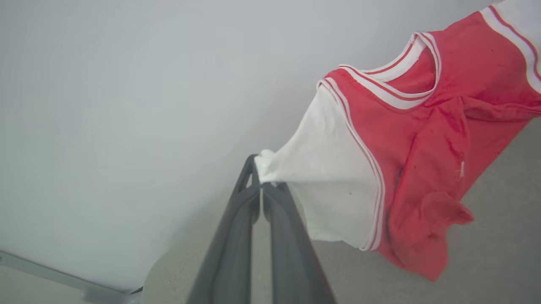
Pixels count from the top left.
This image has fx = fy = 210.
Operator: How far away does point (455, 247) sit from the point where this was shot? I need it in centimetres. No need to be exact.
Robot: It's 27 centimetres away.
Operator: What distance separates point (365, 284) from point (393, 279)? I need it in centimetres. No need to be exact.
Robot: Best guess: 4 centimetres.
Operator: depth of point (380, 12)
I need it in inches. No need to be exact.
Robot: Approximately 17 inches.
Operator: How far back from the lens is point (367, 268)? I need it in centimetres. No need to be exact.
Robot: Depth: 29 centimetres.
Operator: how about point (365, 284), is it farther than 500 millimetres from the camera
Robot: No.
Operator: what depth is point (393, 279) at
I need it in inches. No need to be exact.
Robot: Somewhere near 11 inches.
